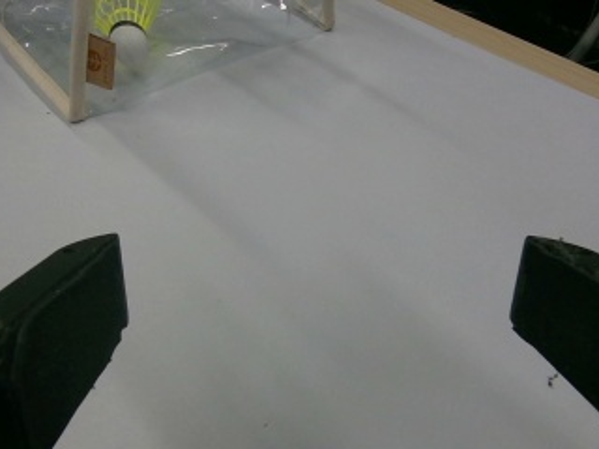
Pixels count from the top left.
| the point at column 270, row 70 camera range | 0.332 meters. |
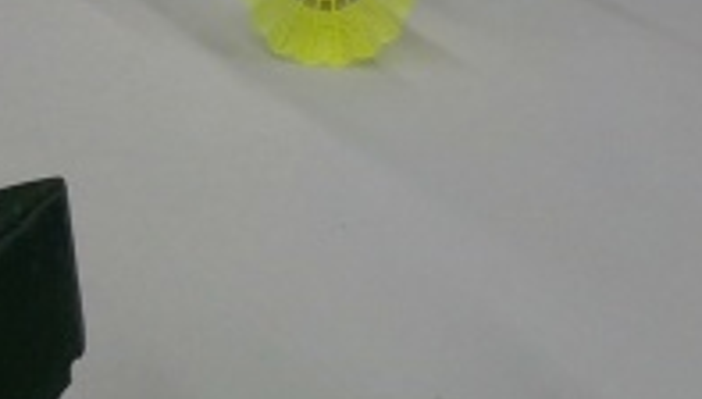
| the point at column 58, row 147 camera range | 0.247 meters. |
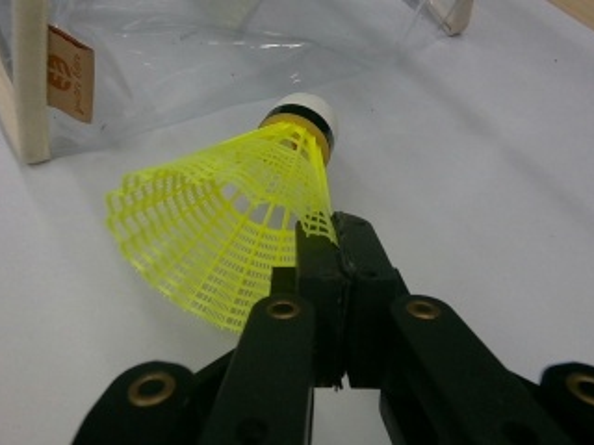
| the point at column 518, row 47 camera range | 0.241 meters. |
